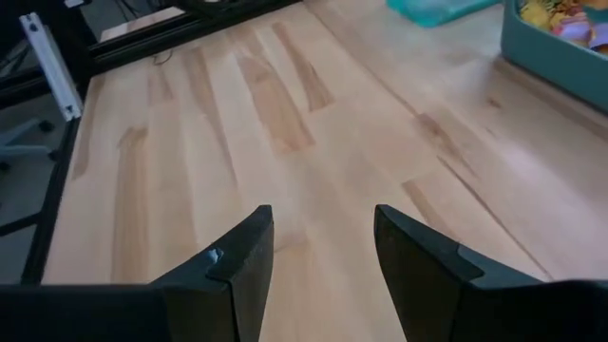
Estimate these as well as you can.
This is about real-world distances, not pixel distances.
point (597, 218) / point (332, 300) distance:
191 millimeters
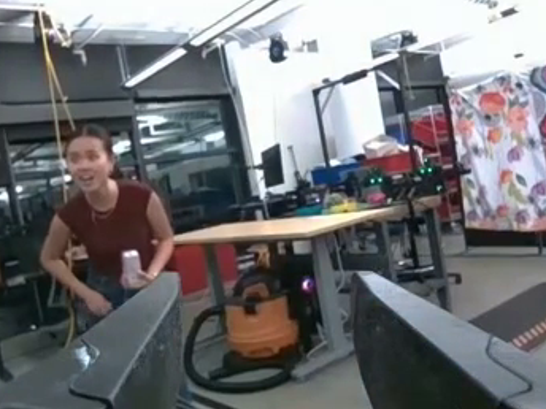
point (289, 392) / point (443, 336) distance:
2914 millimeters
